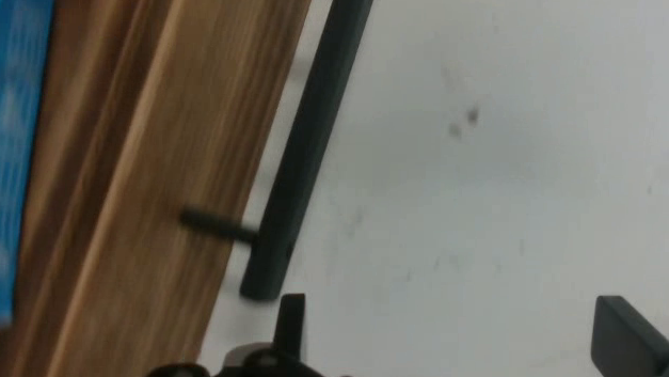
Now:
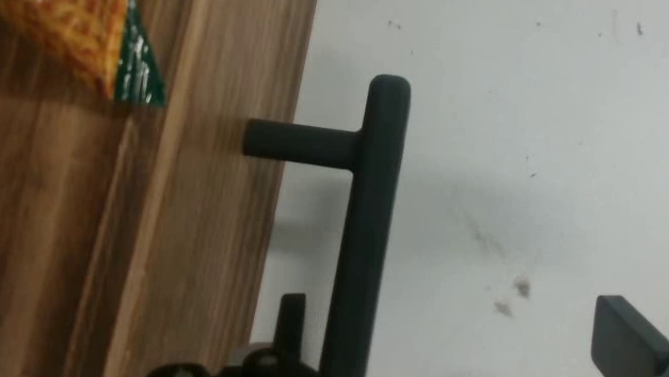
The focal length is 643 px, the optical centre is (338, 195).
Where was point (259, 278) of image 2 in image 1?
[276, 97]
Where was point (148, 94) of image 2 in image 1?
out of view
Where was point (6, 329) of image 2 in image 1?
[83, 45]
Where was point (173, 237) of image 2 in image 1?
[194, 16]
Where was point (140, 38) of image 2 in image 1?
out of view
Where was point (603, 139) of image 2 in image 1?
[556, 2]
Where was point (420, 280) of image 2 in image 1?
[396, 106]
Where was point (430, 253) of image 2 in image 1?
[406, 87]
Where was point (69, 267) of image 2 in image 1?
[122, 11]
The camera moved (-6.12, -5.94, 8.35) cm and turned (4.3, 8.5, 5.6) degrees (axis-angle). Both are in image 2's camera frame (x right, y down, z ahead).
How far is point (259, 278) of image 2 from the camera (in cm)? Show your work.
Same point in image 1: (276, 97)
Lens distortion: small
Without the rotation = (276, 97) rotated by (-4.3, -8.5, -5.6) degrees = (171, 155)
Parallax in y = 155 - 278 = -123 px
Pixels from centre = 155 - 195 = -40 px
Depth = (focal length · move down - pixels from centre · move ahead) / parallax = (643 · (-5.94) - (-40) · 8.35) / (-123) = (-3819.42 - (-334)) / (-123) = -3485.42 / (-123) = 28.3 cm
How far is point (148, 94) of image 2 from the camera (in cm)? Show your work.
Same point in image 1: out of view, so can't triangulate
Depth ≈ 16.3 cm
